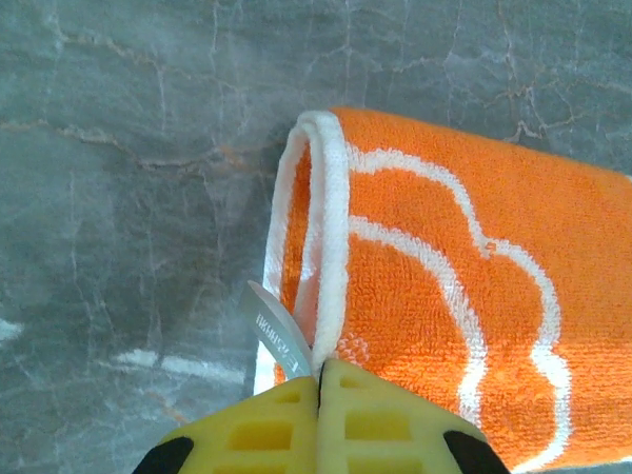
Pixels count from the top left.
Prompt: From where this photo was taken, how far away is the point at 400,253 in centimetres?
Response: 10.8

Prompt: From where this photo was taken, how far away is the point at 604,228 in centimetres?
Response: 14.3

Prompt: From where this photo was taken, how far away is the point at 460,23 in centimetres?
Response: 15.8

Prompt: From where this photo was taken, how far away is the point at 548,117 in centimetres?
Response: 18.0

